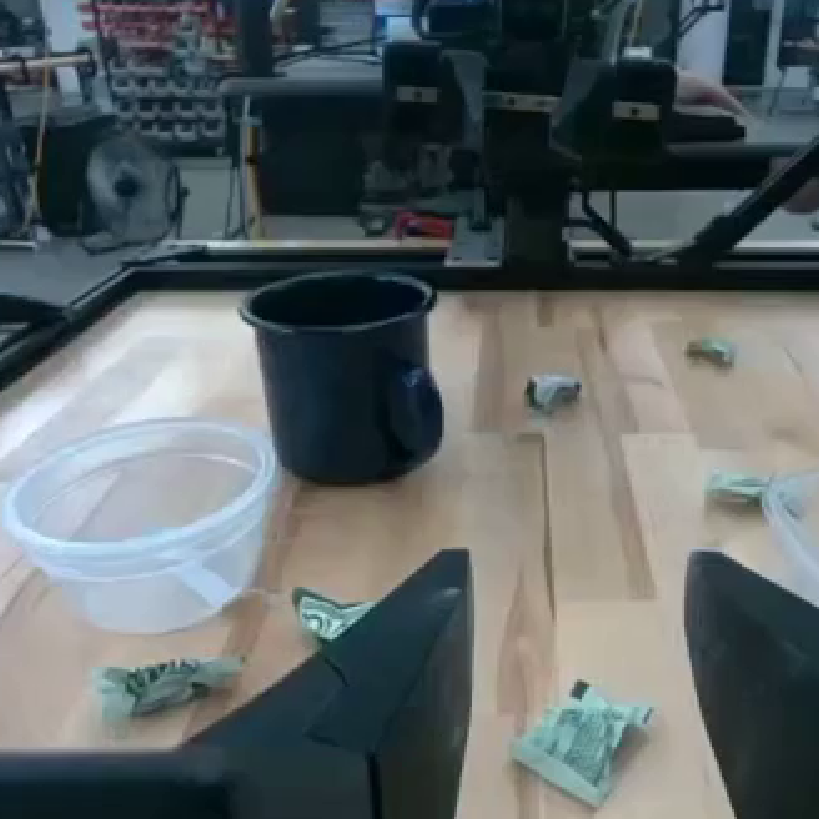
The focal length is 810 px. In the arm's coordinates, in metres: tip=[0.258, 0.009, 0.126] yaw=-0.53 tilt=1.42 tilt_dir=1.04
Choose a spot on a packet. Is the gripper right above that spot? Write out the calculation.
Packet: at (583, 735)
Where the gripper would land: below the image
Gap right in the image ≈ 0.014 m
Gap up in the image ≈ 0.096 m
Image right, in the arm's axes = (cos(yaw), sin(yaw)) = (cos(-0.53), sin(-0.53)) = (0.863, -0.506)
Image up, in the arm's axes = (-sin(yaw), cos(yaw)) = (0.506, 0.863)
Move = gap right × image right + gap up × image up = 0.014 × (0.863, -0.506) + 0.096 × (0.506, 0.863) = (0.061, 0.076) m
New position = tip + move = (0.258, 0.009) + (0.061, 0.076) = (0.319, 0.085) m
Length of the move = √(0.061² + 0.076²) = 0.097 m
Lined up (within 0.02 m)? 0.097 ≥ 0.02, so no
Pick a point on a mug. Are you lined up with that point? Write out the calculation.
Mug: at (343, 370)
Where the gripper would land: below the image
Gap right in the image ≈ -0.090 m
Gap up in the image ≈ 0.268 m
Image right, in the arm's axes = (cos(yaw), sin(yaw)) = (cos(-0.53), sin(-0.53)) = (0.863, -0.506)
Image up, in the arm's axes = (-sin(yaw), cos(yaw)) = (0.506, 0.863)
Move = gap right × image right + gap up × image up = -0.090 × (0.863, -0.506) + 0.268 × (0.506, 0.863) = (0.058, 0.277) m
New position = tip + move = (0.258, 0.009) + (0.058, 0.277) = (0.316, 0.286) m
Length of the move = √(0.058² + 0.277²) = 0.283 m
Lined up (within 0.02 m)? 0.283 ≥ 0.02, so no
